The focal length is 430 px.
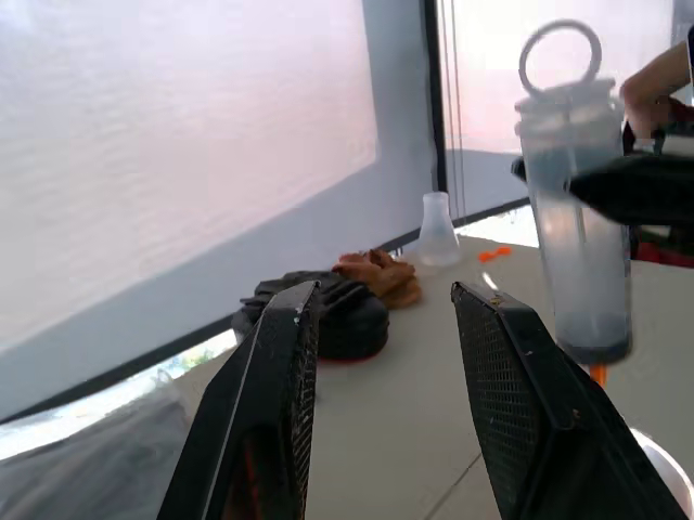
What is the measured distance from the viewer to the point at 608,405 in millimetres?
62

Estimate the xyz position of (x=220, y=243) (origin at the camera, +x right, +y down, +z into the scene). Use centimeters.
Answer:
(-24.9, -3.2, 84.3)

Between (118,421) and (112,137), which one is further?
(112,137)

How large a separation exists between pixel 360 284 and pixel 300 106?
0.489m

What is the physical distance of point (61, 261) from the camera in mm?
656

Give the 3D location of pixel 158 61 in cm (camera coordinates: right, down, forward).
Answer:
(-31.4, -33.2, 70.9)

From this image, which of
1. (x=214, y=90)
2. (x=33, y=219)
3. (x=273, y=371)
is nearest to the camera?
(x=273, y=371)

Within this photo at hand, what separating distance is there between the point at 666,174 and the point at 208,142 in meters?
0.758

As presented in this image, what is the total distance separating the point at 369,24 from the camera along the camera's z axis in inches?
38.78

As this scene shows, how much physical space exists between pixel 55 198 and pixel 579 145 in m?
0.707

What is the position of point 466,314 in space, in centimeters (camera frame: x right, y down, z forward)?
(2.6, 1.2, 9.4)

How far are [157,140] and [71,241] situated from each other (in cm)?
21.7

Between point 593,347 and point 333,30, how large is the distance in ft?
2.977

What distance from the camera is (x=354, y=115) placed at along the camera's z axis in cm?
100.5

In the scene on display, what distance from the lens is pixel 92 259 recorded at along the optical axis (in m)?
0.689

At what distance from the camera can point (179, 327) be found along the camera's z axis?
2.661 ft

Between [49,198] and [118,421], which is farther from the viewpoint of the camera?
[49,198]

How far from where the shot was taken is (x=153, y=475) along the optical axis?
357 mm

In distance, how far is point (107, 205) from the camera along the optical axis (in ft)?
2.278

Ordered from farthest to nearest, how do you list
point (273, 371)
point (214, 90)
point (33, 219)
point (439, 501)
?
1. point (214, 90)
2. point (33, 219)
3. point (439, 501)
4. point (273, 371)

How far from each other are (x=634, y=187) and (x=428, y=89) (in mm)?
1065

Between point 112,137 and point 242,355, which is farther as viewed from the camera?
point 112,137

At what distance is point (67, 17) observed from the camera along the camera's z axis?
0.619 m
